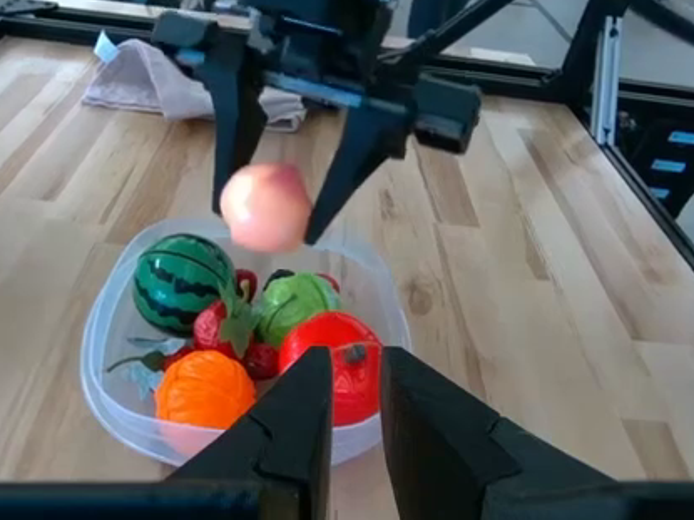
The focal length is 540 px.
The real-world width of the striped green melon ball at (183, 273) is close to 6 centimetres.
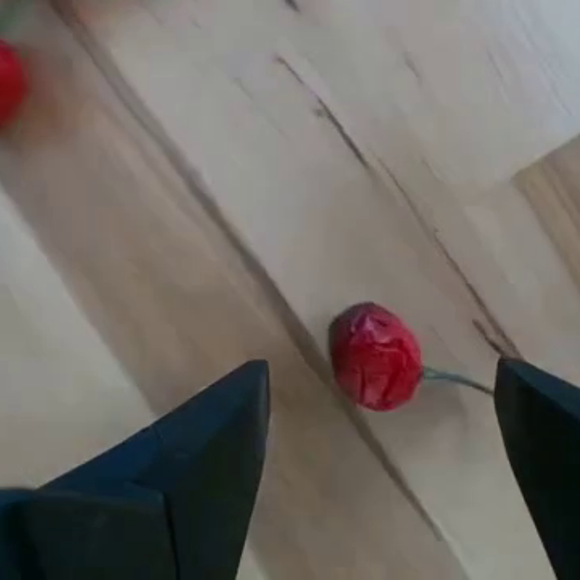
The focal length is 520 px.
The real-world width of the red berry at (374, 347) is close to 2 centimetres.
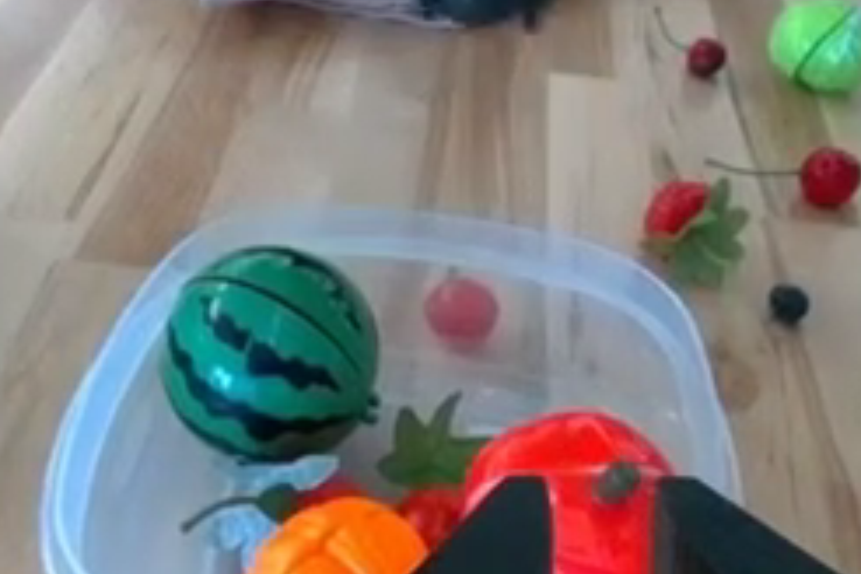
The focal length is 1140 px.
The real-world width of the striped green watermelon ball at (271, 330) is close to 6 centimetres.
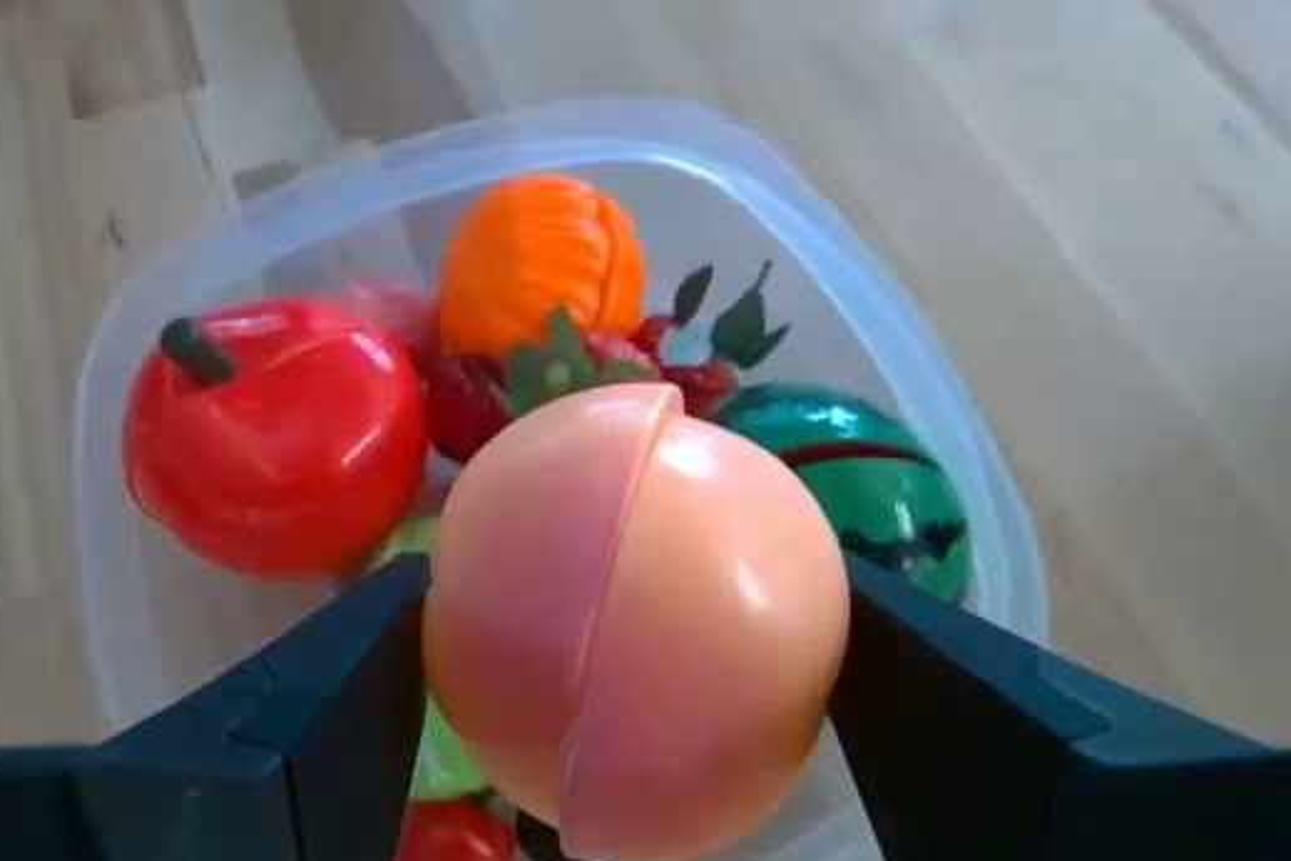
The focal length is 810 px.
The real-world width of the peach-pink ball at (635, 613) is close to 5 centimetres.
